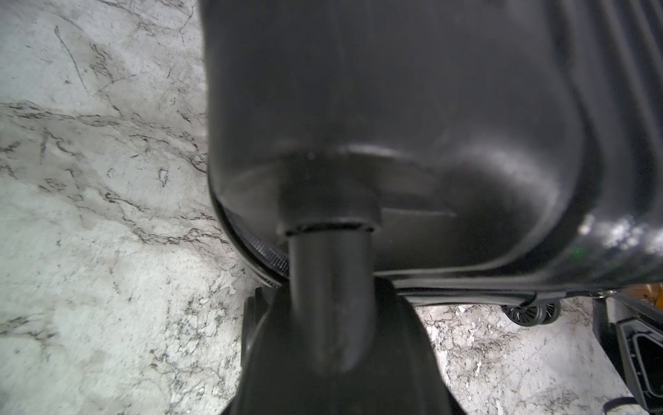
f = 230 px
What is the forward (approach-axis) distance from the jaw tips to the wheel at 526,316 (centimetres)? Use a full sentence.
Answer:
Ignoring sideways offset, the wheel at 526,316 is ahead of the fingertips along the tool axis by 13.1 centimetres.
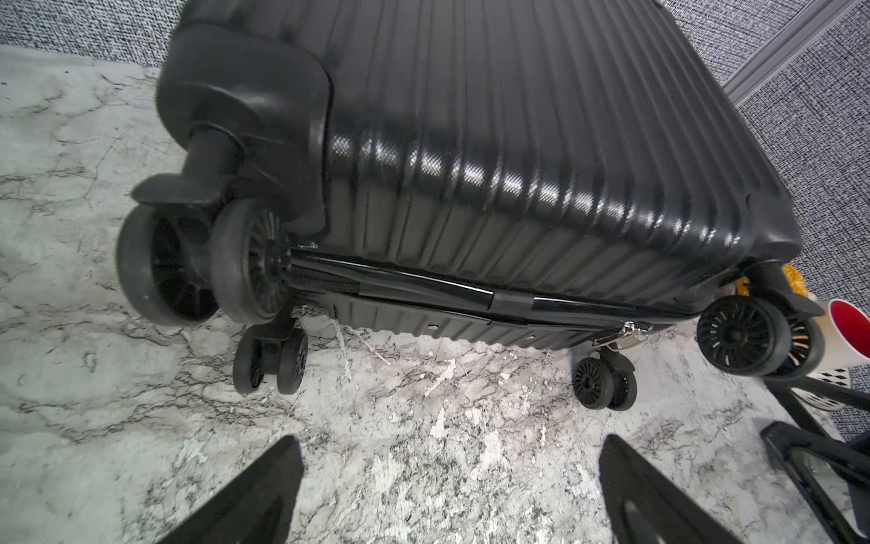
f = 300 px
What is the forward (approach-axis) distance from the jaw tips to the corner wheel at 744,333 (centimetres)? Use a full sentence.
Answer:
Ignoring sideways offset, the corner wheel at 744,333 is ahead of the fingertips along the tool axis by 10.2 centimetres.
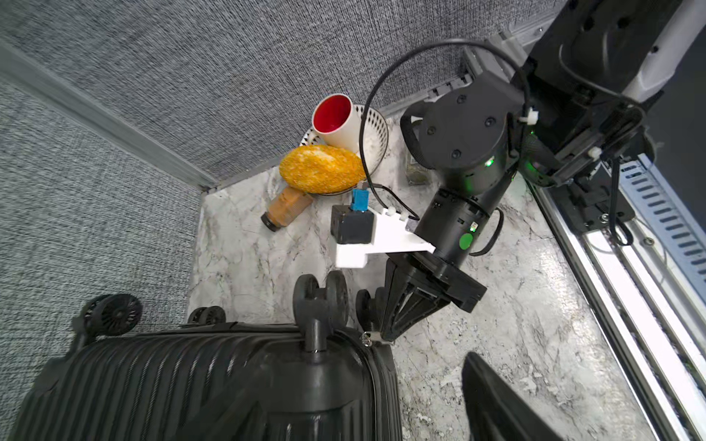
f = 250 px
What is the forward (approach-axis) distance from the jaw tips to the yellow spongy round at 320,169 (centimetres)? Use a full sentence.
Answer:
Ignoring sideways offset, the yellow spongy round at 320,169 is ahead of the fingertips along the tool axis by 36.1 centimetres.
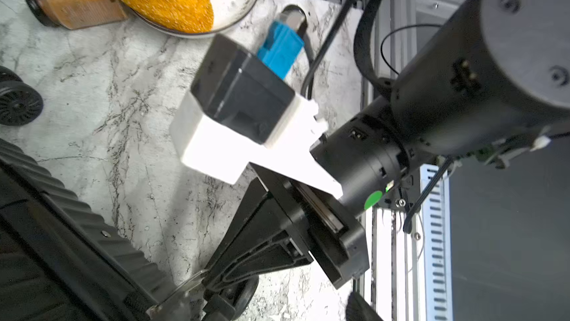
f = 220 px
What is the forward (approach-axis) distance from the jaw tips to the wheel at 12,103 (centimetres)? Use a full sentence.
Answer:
Ignoring sideways offset, the wheel at 12,103 is ahead of the fingertips along the tool axis by 19.3 centimetres.
